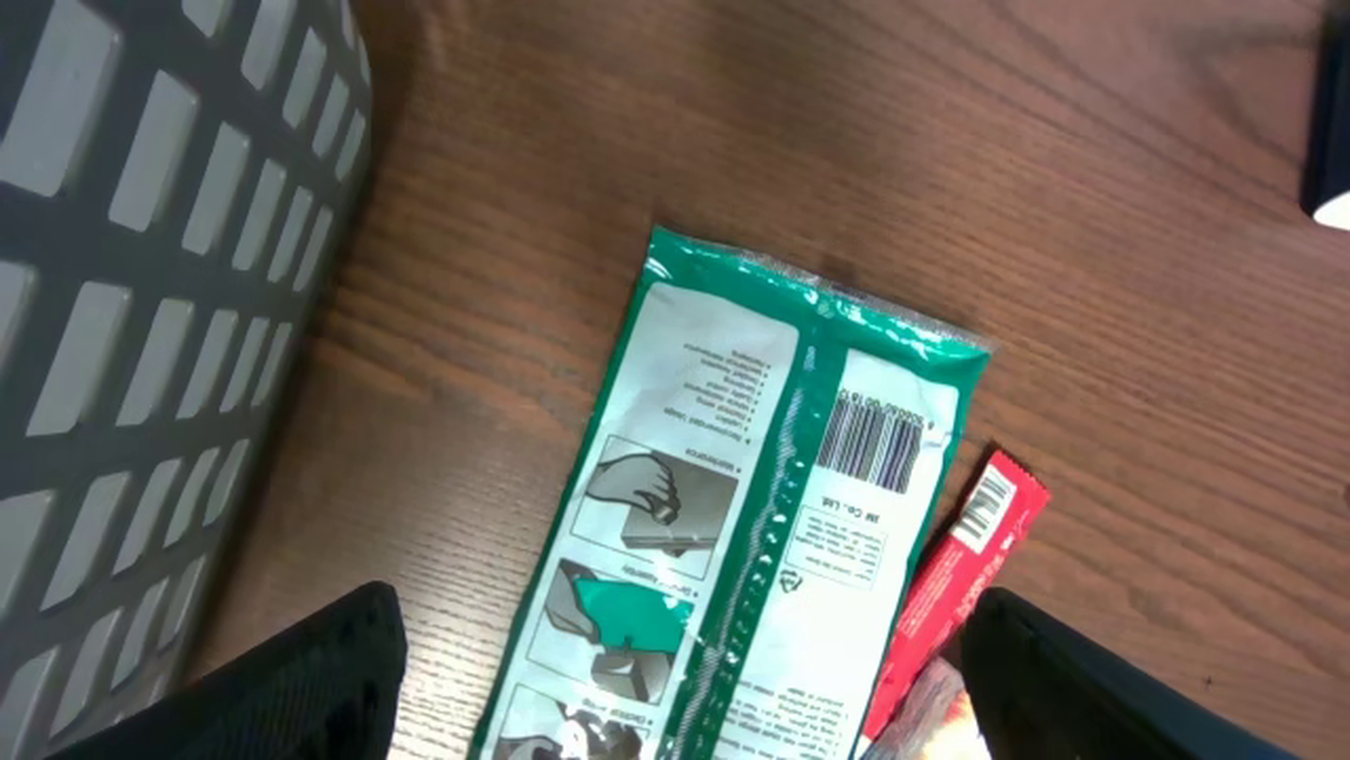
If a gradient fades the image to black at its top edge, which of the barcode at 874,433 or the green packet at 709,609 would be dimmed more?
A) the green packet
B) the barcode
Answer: B) the barcode
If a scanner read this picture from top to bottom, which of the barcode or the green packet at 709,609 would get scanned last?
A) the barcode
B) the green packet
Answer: B) the green packet
